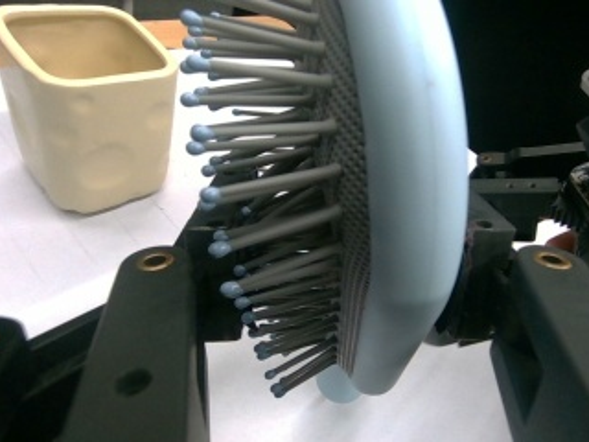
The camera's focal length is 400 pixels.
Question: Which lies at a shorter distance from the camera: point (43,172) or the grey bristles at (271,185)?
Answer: The grey bristles at (271,185).

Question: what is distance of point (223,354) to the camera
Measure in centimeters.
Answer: 25.2 centimeters.

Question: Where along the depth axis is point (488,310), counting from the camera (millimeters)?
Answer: 86 millimeters.

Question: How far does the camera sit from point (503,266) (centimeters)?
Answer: 8.3 centimeters.

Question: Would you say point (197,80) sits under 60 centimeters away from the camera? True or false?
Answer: True.

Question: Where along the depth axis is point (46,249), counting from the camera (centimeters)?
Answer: 26.3 centimeters.

